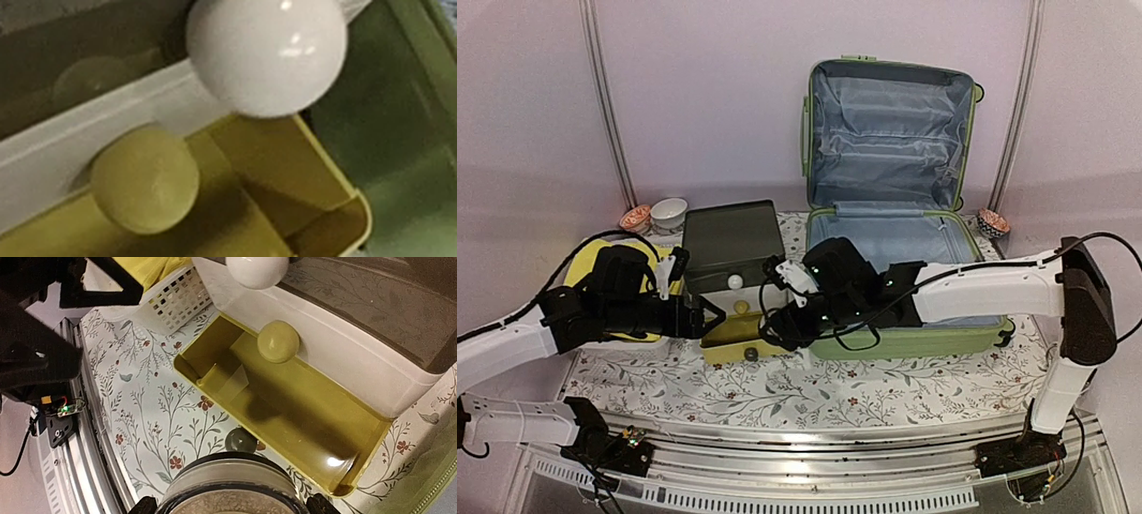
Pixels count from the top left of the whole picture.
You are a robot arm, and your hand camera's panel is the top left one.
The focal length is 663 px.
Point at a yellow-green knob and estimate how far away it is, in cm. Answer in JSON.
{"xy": [144, 179], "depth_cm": 16.5}
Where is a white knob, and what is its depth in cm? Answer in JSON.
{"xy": [267, 34], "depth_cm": 10.6}
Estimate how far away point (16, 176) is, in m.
0.14
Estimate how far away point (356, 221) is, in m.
0.27
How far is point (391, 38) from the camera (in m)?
0.26
